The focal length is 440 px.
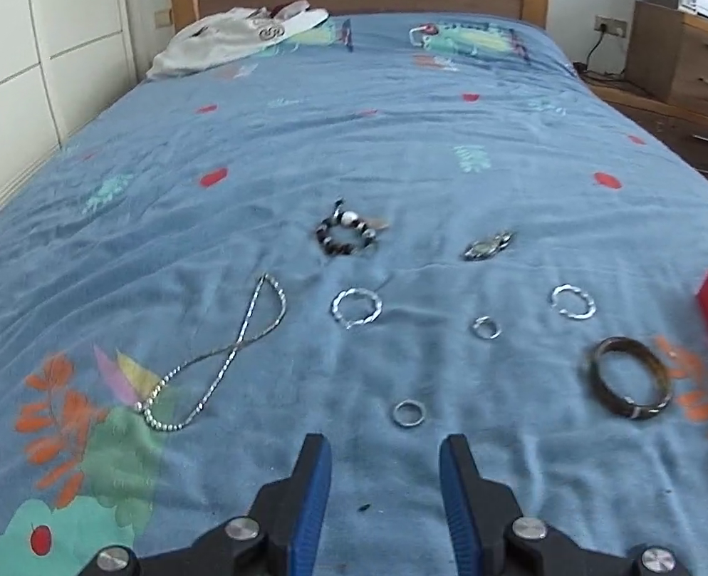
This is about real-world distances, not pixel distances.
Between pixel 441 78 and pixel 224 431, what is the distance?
3.121 feet

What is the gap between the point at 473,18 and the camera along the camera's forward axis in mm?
1310

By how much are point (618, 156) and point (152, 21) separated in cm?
198.4

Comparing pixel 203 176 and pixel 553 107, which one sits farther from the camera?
pixel 553 107

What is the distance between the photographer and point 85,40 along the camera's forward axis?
1.287m

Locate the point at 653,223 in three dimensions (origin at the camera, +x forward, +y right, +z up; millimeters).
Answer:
(453, 373, 91)

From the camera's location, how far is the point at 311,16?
130.0 centimetres

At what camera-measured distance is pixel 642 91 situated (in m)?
1.451

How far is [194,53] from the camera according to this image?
1253 mm

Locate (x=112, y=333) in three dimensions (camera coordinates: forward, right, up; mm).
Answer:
(348, -217, -36)

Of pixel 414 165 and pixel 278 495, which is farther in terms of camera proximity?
pixel 414 165

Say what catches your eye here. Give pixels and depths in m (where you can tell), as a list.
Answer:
- dark brown bangle (631, 388)
- black-and-white bead bracelet (347, 234)
- blue bedspread (392, 152): 0.590 m
- small silver ring (410, 413)
- silver chain (221, 369)

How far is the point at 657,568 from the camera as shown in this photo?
5.2 cm

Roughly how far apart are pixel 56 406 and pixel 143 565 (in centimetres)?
31.3

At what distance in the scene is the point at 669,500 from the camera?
20.9 cm

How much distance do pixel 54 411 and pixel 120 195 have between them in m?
0.355

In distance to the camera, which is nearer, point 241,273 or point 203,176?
point 241,273

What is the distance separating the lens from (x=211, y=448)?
27.0cm
